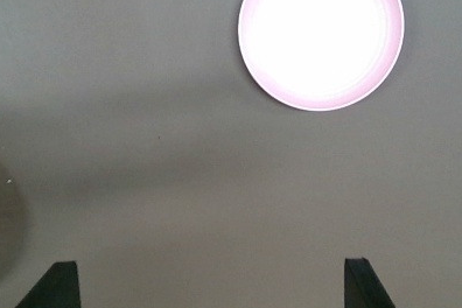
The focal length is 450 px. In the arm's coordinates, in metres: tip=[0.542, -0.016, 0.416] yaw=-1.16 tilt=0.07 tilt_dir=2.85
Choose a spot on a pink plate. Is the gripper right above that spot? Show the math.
Pink plate: pixel (320, 27)
Spot straight below the gripper: (245, 95)
Offset right in the image ≈ 0.093 m
Offset up in the image ≈ 0.084 m
Image right, in the arm's axes = (cos(yaw), sin(yaw)) = (cos(-1.16), sin(-1.16)) = (0.399, -0.917)
Image up, in the arm's axes = (-sin(yaw), cos(yaw)) = (0.917, 0.399)
Move = offset right × image right + offset up × image up = 0.093 × (0.399, -0.917) + 0.084 × (0.917, 0.399) = (0.114, -0.052) m
Goal = tip + move = (0.542, -0.016) + (0.114, -0.052) = (0.656, -0.068) m
Distance to move = √(0.114² + (-0.052)²) = 0.125 m
Lined up (within 0.02 m)? 0.125 ≥ 0.02, so no
